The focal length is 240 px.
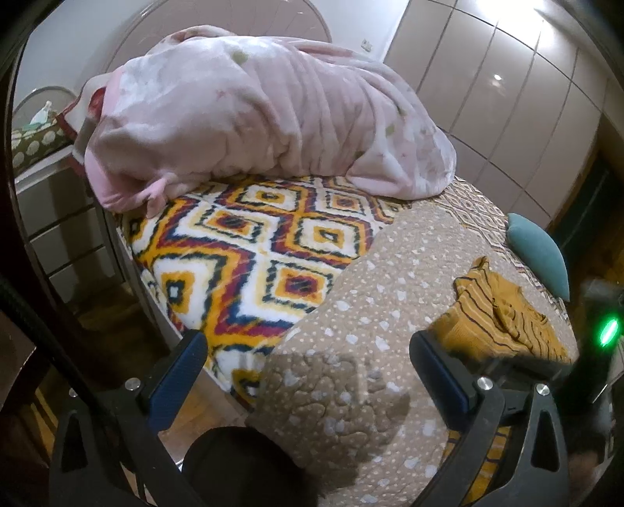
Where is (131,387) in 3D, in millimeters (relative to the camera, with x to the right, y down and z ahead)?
(-61, 43, 57)

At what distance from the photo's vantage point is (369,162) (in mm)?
481

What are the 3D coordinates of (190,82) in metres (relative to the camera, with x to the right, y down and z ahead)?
(-0.152, -0.229, 0.215)

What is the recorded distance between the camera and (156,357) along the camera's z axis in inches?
23.50

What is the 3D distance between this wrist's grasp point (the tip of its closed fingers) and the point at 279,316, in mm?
101

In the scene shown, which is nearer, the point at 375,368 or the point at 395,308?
the point at 375,368

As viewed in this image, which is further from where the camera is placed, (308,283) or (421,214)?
(421,214)

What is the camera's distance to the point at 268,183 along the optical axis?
42.4 cm

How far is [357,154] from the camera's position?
1.591ft

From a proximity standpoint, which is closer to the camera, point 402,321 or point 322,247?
point 402,321

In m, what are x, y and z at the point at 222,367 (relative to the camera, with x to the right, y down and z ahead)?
(-0.080, 0.098, 0.196)

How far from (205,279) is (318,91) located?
35.2 cm

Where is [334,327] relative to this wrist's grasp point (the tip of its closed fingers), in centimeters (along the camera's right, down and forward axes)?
(2.6, 3.1, 10.3)

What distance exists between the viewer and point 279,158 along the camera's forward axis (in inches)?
15.74

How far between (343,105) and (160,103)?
31.6 centimetres

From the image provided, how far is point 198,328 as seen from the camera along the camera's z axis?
0.205 m

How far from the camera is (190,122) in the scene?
0.770ft

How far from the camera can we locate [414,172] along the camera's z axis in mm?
536

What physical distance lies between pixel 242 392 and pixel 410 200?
23.46 inches

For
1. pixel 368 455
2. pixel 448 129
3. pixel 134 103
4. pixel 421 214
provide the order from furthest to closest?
1. pixel 448 129
2. pixel 421 214
3. pixel 134 103
4. pixel 368 455

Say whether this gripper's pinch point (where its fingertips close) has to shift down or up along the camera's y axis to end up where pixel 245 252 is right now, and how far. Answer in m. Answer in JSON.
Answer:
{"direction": "up", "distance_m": 0.045}

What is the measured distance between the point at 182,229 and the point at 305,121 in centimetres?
27.0

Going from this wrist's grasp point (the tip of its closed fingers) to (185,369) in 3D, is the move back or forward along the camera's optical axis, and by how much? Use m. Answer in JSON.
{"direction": "back", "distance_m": 0.050}

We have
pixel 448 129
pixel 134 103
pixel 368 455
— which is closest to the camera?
pixel 368 455

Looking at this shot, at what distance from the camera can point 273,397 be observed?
0.603 ft

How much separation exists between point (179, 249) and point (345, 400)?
22.8 centimetres

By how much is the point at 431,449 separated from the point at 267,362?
187 millimetres
